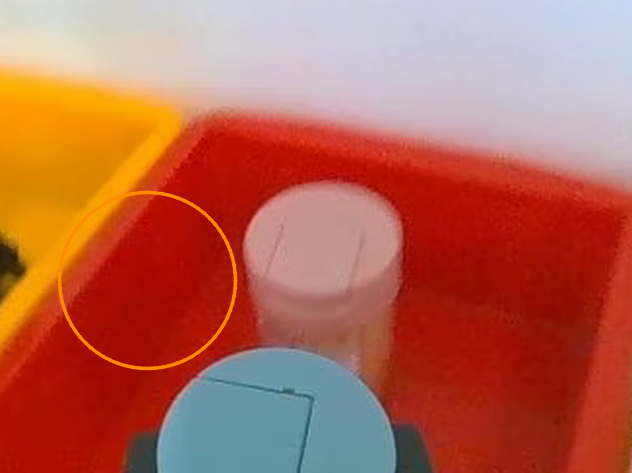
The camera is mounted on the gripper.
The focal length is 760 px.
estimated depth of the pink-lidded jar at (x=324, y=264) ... 23.8 centimeters
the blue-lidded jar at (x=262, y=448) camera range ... 13.8 centimeters
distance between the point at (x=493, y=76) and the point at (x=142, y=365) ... 17.6 centimeters
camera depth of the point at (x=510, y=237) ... 29.5 centimeters
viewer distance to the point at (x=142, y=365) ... 30.0 centimeters
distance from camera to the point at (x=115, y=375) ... 28.3 centimeters
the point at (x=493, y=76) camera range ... 30.0 centimeters
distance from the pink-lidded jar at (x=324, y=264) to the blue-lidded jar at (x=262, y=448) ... 10.4 centimeters
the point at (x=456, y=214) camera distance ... 29.9 centimeters
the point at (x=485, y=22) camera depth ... 28.6 centimeters
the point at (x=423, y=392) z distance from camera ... 29.2 centimeters
